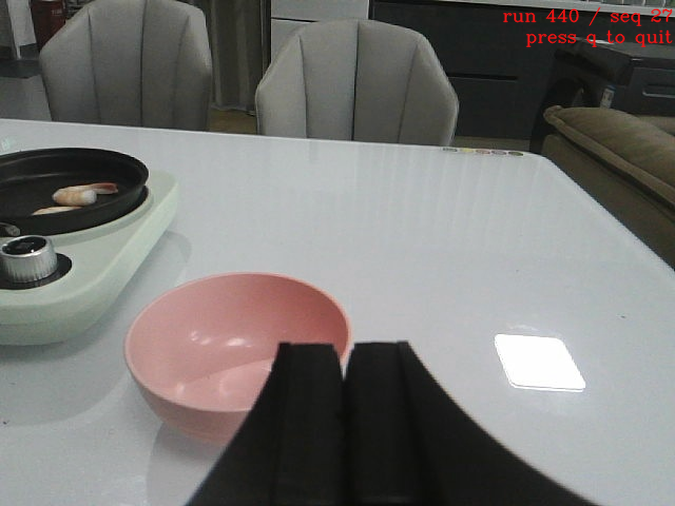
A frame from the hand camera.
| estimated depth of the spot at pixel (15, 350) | 0.38 metres |
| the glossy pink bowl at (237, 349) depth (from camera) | 0.37 metres |
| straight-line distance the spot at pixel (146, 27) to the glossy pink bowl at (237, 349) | 1.36 metres |
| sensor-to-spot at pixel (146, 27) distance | 1.45 metres |
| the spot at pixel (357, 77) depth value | 1.34 metres |
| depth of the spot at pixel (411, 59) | 1.28 metres |
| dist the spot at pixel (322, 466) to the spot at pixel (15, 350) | 0.38 metres |
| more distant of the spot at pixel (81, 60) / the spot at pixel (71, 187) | the spot at pixel (81, 60) |
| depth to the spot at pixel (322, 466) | 0.07 metres |
